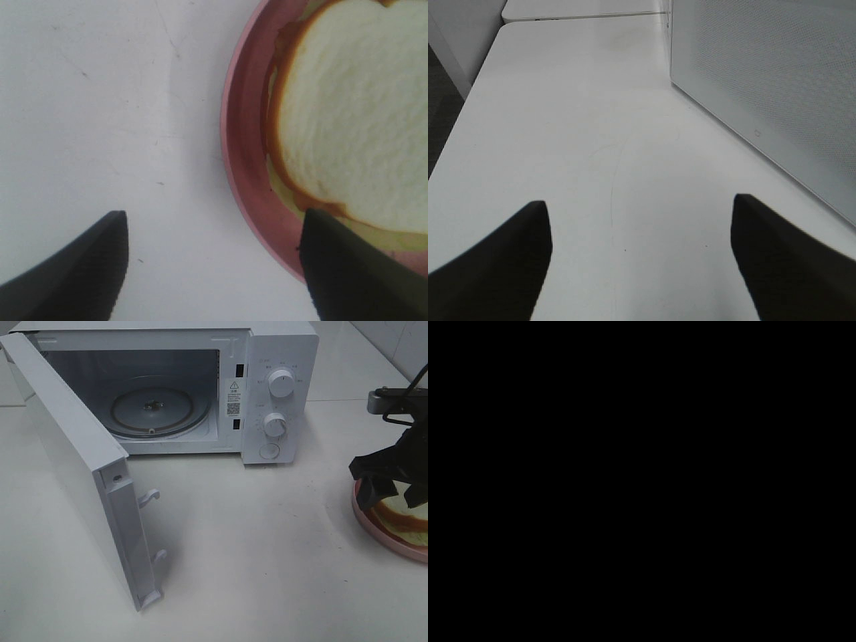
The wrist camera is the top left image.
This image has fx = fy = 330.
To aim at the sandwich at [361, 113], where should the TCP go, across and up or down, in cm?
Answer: Right by 6.7 centimetres, up by 3.3 centimetres
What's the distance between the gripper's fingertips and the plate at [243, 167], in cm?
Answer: 8.2 centimetres
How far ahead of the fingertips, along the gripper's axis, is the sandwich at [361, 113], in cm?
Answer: 4.4 centimetres
